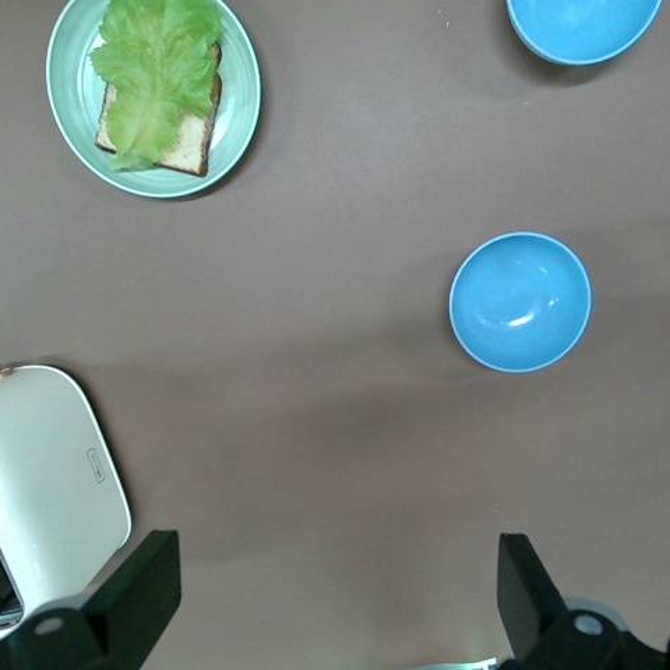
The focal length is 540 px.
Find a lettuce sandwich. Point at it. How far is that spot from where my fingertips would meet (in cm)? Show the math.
Where the fingertips would meet: at (341, 545), depth ≈ 16.4 cm
Lettuce sandwich: at (152, 92), depth ≈ 49.0 cm
Ahead = object depth - fingertip depth = 49.0 - 16.4 = 32.6 cm
Right of the fingertips ≈ -19.3 cm
Down from the fingertips ≈ -28.9 cm
Distance = √(ahead² + right² + down²) = √(32.6² + (-19.3)² + (-28.9)²) = 47.6 cm
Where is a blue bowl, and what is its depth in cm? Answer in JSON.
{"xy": [521, 302], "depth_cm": 55.0}
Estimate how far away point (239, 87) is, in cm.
51.1
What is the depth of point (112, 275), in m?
0.562
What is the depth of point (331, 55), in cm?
50.9
